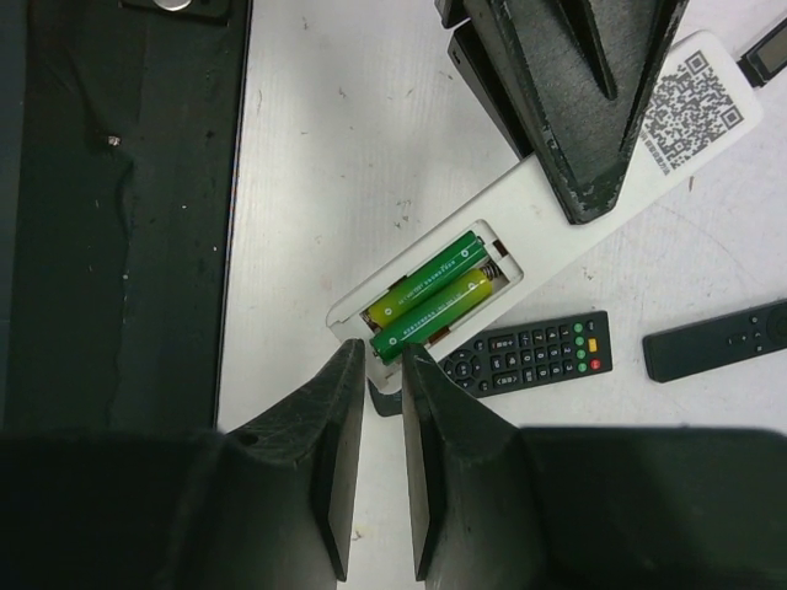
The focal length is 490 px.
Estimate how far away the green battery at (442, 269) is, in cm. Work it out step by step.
True span ≈ 4.2 cm
Endpoints: (373, 321), (481, 241)
Span in the image = √((481 − 373)² + (321 − 241)²) = 134 px
Depth = focal length × true span ÷ span in the image = 490 × 4.2 ÷ 134 = 15.4 cm
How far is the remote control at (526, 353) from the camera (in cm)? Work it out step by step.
True span ≈ 4.6 cm
Endpoints: (521, 325), (533, 386)
Span in the image = √((533 − 521)² + (386 − 325)²) = 62 px
Depth = focal length × true span ÷ span in the image = 490 × 4.6 ÷ 62 = 36.4 cm
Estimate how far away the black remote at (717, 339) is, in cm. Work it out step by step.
True span ≈ 3.7 cm
Endpoints: (712, 319), (724, 364)
Span in the image = √((724 − 712)² + (364 − 319)²) = 47 px
Depth = focal length × true span ÷ span in the image = 490 × 3.7 ÷ 47 = 38.6 cm
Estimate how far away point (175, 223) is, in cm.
32.8
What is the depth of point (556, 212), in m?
0.149
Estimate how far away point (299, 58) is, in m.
0.334
